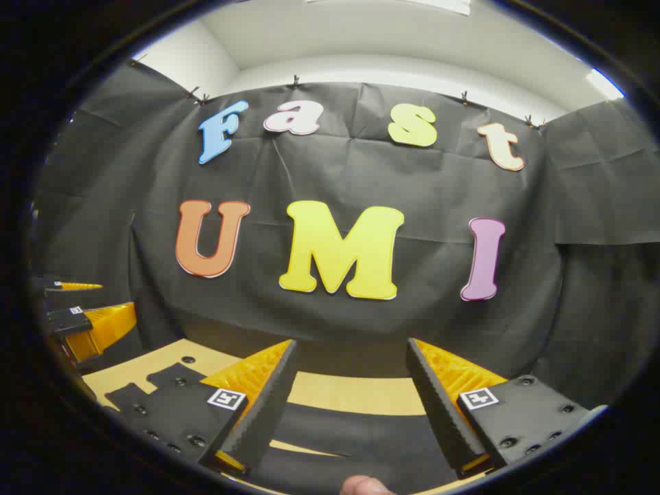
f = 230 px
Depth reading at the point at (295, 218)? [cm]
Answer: 64.9 cm.
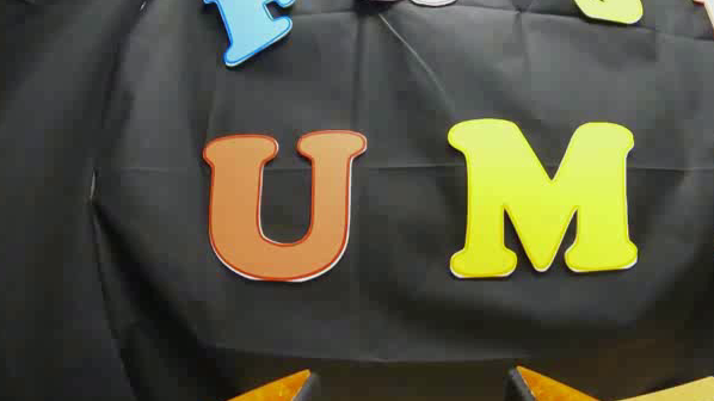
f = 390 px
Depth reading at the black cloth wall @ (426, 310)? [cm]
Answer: 63.6 cm.
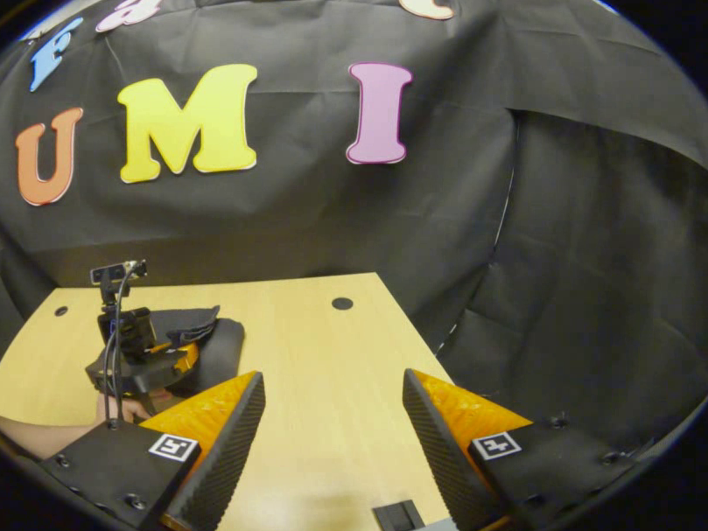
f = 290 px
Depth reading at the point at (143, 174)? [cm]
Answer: 48.7 cm.
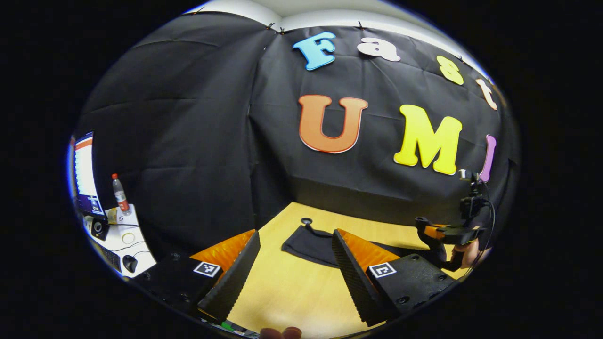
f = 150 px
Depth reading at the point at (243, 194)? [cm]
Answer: 82.1 cm.
